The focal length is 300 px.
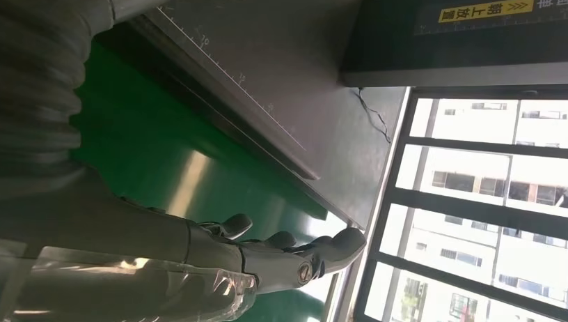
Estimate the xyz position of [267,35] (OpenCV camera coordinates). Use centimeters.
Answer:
(-1.6, -12.2, 29.3)

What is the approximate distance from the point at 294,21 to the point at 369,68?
0.423 feet

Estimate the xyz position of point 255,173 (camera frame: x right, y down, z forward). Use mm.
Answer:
(-38, 17, 400)

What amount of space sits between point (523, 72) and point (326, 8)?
22.7 centimetres

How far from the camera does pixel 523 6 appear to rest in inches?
12.45

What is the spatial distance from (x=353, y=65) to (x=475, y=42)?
0.466 feet

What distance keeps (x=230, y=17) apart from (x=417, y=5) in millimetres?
270

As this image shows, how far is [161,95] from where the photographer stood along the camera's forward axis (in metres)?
0.275

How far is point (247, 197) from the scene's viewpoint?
0.395 m

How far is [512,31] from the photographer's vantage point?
1.032 feet

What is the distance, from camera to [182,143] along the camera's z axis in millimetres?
302

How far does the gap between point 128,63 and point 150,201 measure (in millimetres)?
124

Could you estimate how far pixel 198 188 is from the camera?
32.7 cm

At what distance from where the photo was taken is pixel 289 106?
1.110 feet

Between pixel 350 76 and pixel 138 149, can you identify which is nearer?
pixel 138 149

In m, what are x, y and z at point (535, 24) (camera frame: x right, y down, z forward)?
(0.258, -0.140, 0.304)

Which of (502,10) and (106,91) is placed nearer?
(106,91)

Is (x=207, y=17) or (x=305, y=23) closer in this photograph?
(x=207, y=17)

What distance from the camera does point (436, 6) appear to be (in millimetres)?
373

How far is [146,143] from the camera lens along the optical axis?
0.271 metres

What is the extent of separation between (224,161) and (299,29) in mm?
171
